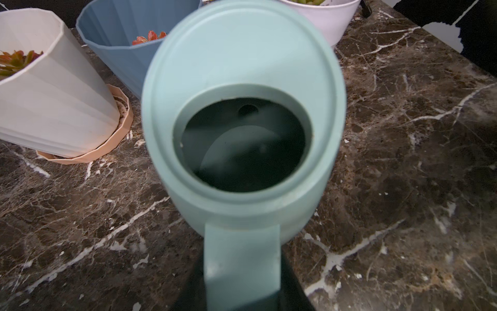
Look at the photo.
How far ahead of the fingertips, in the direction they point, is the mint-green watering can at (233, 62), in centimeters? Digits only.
2.3
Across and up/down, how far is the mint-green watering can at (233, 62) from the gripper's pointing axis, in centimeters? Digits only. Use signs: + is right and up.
(-0.5, 8.6)
